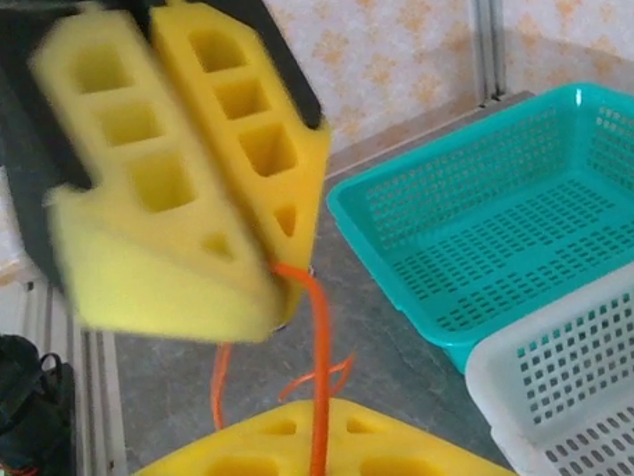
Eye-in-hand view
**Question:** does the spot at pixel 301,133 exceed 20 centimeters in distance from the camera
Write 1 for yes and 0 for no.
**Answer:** 0

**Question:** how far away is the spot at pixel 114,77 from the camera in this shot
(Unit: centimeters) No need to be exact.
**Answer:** Around 10 centimeters

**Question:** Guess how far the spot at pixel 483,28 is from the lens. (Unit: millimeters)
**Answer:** Around 841 millimeters

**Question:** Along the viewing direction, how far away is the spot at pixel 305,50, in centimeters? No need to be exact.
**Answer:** Around 78 centimeters

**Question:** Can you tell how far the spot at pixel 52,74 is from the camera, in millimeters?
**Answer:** Around 88 millimeters

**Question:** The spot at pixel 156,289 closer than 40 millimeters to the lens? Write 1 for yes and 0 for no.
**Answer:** 0

